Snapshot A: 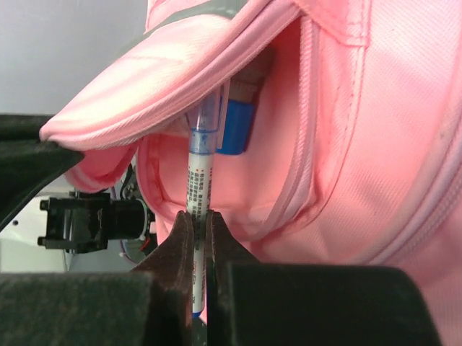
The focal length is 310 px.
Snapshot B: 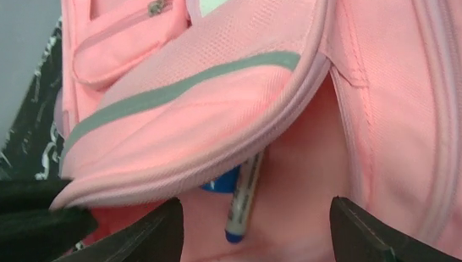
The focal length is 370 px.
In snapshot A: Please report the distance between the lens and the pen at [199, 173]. 13.0 centimeters
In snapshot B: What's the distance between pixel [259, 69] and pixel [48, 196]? 8.4 centimeters
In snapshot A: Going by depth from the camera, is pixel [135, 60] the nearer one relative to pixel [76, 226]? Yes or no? Yes
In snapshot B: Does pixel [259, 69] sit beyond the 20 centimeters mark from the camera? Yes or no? No
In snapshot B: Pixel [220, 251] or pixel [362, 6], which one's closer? Pixel [362, 6]
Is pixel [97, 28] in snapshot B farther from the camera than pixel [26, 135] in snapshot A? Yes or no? Yes
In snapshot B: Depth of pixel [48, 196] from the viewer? 12.9 centimeters
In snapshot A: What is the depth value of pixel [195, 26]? 11.1 centimeters
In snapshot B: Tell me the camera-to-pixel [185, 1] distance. 26.6 centimeters
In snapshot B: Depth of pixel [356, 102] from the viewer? 14.5 centimeters
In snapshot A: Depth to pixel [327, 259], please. 12.1 centimeters
